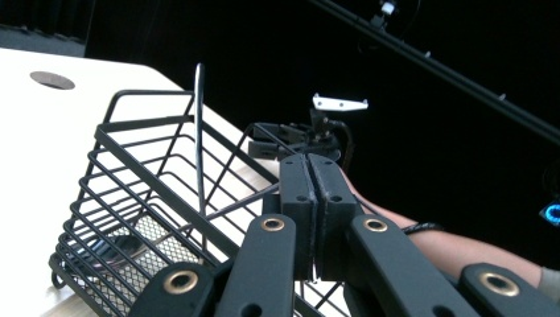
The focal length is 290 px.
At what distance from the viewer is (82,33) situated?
2115 mm

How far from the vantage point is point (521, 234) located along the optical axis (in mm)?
1073

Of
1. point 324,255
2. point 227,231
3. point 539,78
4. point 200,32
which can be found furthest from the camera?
point 200,32

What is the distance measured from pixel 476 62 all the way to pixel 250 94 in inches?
36.92

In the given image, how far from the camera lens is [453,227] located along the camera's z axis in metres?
1.155

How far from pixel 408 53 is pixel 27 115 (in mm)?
1127

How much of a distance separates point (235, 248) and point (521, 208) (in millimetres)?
1326

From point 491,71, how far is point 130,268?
1.249 meters

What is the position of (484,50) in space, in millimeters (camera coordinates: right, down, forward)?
(728, -386, 1015)

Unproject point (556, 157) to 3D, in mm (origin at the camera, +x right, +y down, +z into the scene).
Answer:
(958, -4, 987)

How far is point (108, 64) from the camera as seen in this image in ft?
1.755

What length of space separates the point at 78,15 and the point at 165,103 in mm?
2154

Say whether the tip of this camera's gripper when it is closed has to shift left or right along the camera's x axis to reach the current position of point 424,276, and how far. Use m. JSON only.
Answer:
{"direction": "right", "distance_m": 0.018}

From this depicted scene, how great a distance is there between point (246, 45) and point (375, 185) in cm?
88.6

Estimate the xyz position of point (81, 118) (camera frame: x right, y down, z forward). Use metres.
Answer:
(-0.248, -0.051, 0.355)

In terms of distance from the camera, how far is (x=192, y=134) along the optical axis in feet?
1.554

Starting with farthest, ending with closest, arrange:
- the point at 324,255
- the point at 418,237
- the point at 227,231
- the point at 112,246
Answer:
the point at 418,237 > the point at 227,231 > the point at 112,246 > the point at 324,255

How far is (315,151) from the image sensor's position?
1.340ft

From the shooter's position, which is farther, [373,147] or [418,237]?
[373,147]

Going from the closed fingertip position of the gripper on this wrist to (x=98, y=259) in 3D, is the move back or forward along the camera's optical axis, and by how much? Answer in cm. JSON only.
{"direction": "forward", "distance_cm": 4.7}

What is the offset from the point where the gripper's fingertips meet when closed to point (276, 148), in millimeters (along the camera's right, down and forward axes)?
(-14, -22, 293)

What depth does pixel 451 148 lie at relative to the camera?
1108 millimetres

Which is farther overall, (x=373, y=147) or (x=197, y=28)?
(x=197, y=28)

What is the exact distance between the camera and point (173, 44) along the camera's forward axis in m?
1.546

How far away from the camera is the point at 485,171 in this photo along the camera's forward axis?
3.533 feet

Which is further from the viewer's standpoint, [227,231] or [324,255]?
[227,231]

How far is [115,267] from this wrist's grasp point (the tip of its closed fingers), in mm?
174
